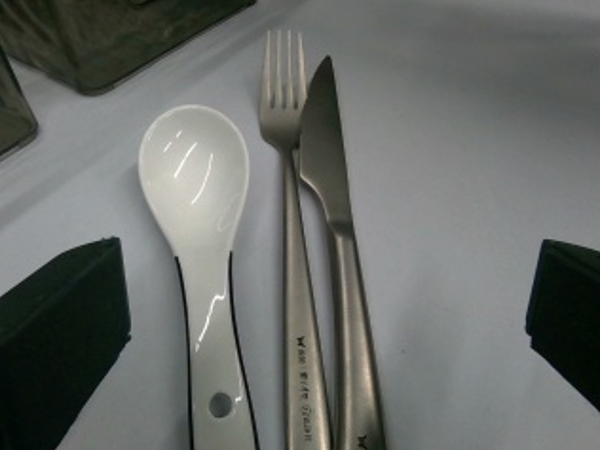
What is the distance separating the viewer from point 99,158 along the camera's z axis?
0.177 m

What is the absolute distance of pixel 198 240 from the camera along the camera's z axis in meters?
0.139

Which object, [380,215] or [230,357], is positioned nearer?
[230,357]

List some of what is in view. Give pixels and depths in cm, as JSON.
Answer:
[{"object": "spoon", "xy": [198, 202], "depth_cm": 15.0}]

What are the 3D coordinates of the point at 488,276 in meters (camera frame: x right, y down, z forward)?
(0.071, 0.019, 0.156)

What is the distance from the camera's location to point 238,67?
232 mm

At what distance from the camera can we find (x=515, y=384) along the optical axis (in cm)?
13.0

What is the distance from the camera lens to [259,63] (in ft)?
0.774

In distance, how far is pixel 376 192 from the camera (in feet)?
0.585

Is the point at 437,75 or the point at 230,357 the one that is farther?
the point at 437,75

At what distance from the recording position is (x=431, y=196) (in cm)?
18.0

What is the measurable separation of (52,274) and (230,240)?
7.5cm

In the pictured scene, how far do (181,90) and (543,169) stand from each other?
0.184 meters

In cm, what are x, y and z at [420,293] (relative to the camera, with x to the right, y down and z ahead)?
(4.3, 2.4, 14.8)

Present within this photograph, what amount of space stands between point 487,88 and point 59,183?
0.228 metres

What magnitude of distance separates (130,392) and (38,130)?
0.438 feet

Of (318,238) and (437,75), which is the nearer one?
(318,238)

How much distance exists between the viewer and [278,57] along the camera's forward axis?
23.7cm
